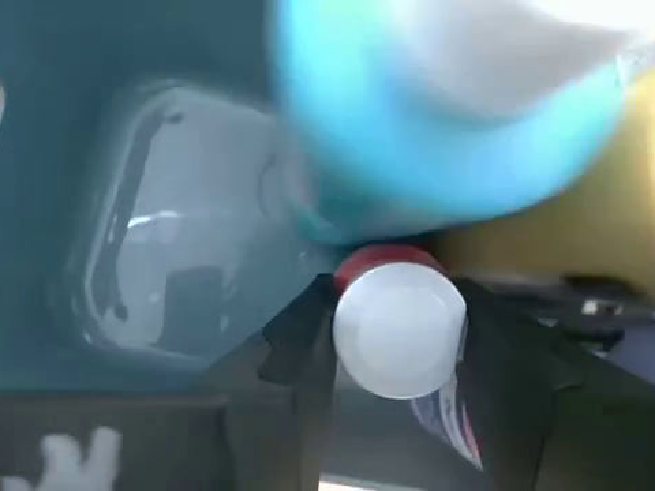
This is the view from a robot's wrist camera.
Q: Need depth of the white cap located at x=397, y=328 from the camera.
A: 9 cm.
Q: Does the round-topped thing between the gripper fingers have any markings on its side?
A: Yes, there are coloured stripes on its side, including dark blue and red.
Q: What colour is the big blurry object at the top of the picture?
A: It is light blue and white.
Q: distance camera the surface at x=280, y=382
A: 6 cm.
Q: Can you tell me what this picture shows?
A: It's a blurry close-up of a round white-topped object held between dark gripper fingers, with a blue and white object and a teal surface behind it.
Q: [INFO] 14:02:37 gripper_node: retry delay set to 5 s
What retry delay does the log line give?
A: The retry delay is 5 s.
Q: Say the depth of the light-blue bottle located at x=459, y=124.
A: 5 cm.
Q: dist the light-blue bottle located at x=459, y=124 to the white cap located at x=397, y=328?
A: 4 cm.
